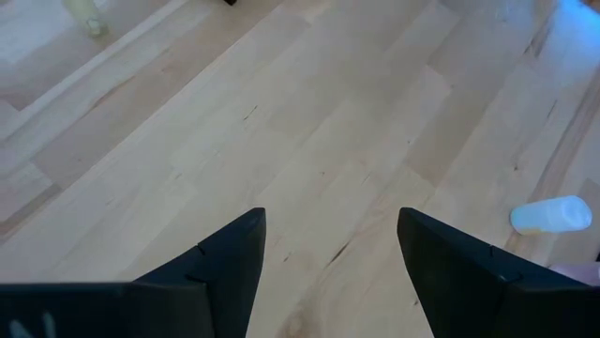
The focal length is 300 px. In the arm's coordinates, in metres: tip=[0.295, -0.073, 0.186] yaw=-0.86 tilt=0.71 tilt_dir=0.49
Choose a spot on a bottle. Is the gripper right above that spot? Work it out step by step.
Bottle: pixel (561, 214)
Going straight down, the gripper lands at: (276, 258)
Offset right in the picture ≈ 0.255 m
Offset up in the picture ≈ 0.037 m
Picture right, in the arm's axes = (cos(yaw), sin(yaw)) = (cos(-0.86), sin(-0.86)) = (0.652, -0.758)
Picture up, in the arm's axes = (-sin(yaw), cos(yaw)) = (0.758, 0.652)
Move = offset right × picture right + offset up × picture up = 0.255 × (0.652, -0.758) + 0.037 × (0.758, 0.652) = (0.194, -0.169) m
New position = tip + move = (0.295, -0.073) + (0.194, -0.169) = (0.489, -0.242) m
Length of the move = √(0.194² + (-0.169)²) = 0.257 m
Lined up (within 0.02 m)? 0.257 ≥ 0.02, so no
